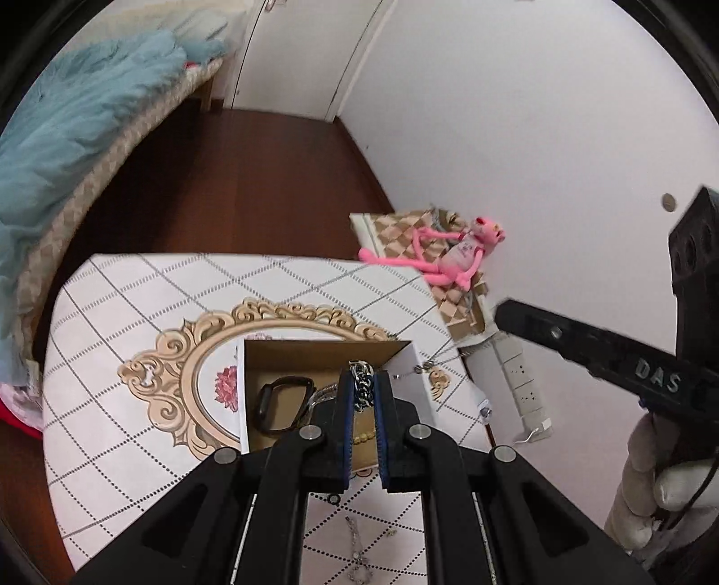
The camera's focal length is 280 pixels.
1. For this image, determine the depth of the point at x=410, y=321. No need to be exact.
41 cm
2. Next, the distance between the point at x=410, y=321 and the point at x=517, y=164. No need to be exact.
67 cm
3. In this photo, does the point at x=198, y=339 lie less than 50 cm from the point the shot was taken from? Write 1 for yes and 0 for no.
1
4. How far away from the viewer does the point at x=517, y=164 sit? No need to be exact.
68 cm
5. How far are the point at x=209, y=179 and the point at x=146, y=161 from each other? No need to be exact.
43 cm
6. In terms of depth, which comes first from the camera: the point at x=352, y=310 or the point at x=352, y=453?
The point at x=352, y=453
